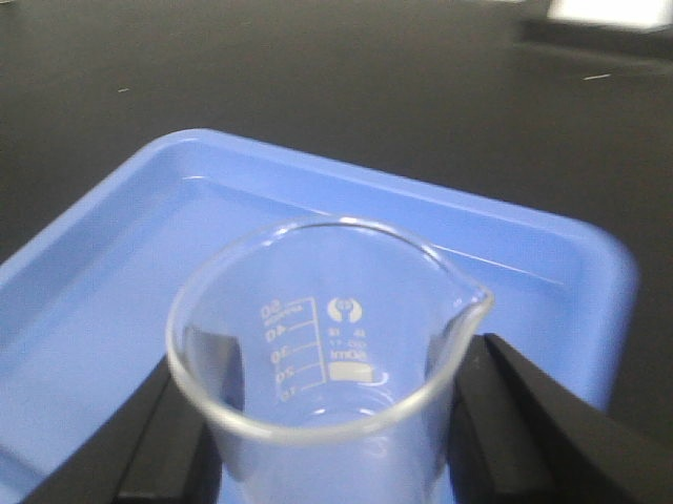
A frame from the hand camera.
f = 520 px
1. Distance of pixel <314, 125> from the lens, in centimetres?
That's 46.0 cm.
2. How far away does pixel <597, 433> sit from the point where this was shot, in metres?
It's 0.071 m away.
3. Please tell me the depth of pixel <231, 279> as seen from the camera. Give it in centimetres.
About 11.5 cm.
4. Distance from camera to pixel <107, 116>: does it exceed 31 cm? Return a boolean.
True
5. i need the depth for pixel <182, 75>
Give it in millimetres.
It's roughly 548 mm from the lens.
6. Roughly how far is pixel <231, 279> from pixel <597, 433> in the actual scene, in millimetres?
About 75 mm.
